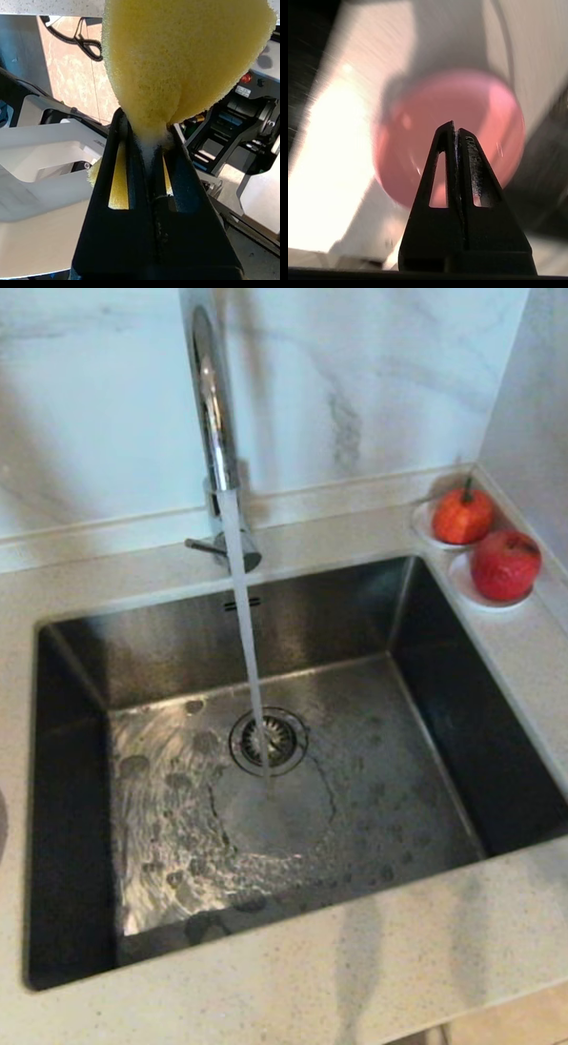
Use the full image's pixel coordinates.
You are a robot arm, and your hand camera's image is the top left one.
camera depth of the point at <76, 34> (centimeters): 156
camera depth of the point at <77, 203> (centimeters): 29
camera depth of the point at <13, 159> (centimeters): 33
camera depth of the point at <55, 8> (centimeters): 36
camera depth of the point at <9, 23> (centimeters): 189
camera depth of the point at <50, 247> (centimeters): 28
